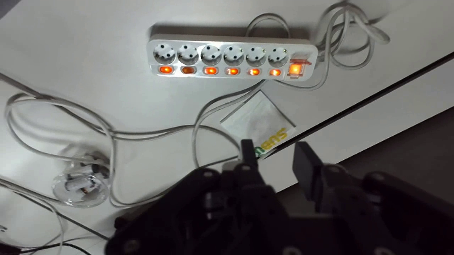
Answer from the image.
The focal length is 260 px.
Would a robot that believes the white paper wrapper is further right than the power strip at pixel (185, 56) in this view be mistaken?
No.
In 'from the camera, the power strip is on the ___ of the white paper wrapper', which option is correct, left or right?
Left.
